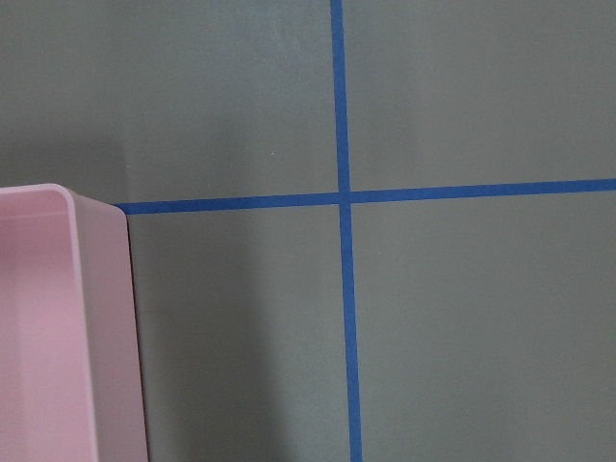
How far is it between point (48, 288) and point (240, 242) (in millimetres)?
170

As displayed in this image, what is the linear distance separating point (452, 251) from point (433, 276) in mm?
27

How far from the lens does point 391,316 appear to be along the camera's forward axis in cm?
38.6

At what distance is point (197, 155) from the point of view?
0.385m

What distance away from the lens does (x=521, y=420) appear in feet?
1.266

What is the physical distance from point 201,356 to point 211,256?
0.087 metres

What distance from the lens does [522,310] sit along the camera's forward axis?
385mm

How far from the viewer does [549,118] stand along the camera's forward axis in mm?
383

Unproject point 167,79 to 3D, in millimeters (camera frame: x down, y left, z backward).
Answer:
(-130, 122, -385)

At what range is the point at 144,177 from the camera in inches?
15.18

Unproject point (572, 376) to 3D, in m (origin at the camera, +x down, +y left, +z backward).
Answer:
(0.128, -0.228, -0.385)

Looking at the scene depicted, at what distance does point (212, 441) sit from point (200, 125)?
0.275 metres

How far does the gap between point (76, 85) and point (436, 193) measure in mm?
326

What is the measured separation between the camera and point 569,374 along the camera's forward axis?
0.385 metres

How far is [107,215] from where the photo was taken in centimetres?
33.9

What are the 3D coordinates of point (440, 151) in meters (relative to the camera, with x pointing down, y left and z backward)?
(-0.067, -0.113, -0.384)

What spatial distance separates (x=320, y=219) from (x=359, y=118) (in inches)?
3.67

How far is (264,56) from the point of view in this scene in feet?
1.260
